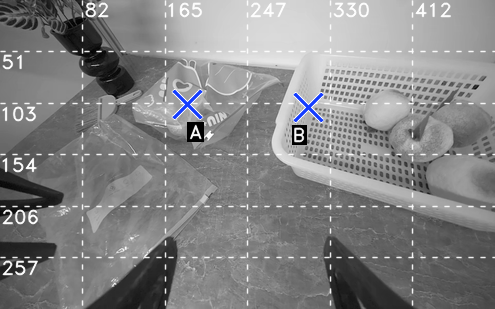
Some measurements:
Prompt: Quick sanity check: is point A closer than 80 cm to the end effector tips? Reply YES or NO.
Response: YES

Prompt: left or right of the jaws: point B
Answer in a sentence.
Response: With respect to the fingers, point B is located on the right.

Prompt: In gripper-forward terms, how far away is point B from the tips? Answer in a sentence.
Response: In the gripper's forward direction, the gap from the tips to point B measures 33.5 cm.

